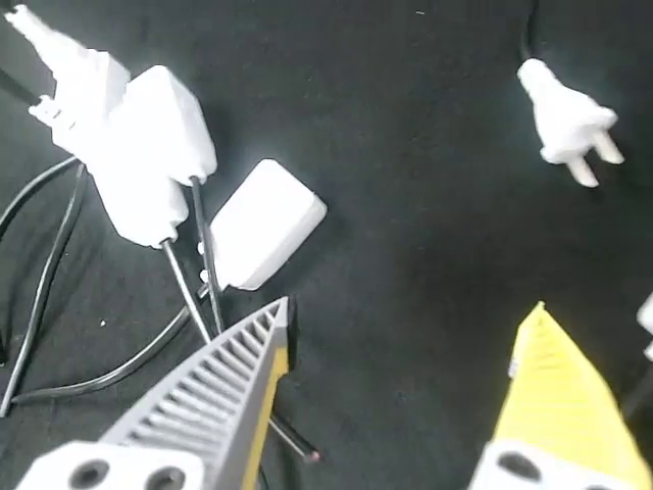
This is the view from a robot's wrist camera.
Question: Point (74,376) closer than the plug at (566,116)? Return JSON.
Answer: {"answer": false}

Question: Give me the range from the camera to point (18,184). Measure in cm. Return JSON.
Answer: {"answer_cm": 26}

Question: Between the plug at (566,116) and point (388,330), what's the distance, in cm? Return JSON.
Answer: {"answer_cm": 10}

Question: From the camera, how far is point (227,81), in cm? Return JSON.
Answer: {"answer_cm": 23}

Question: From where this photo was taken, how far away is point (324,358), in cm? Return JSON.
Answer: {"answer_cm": 18}

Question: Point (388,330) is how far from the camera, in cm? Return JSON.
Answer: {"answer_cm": 18}

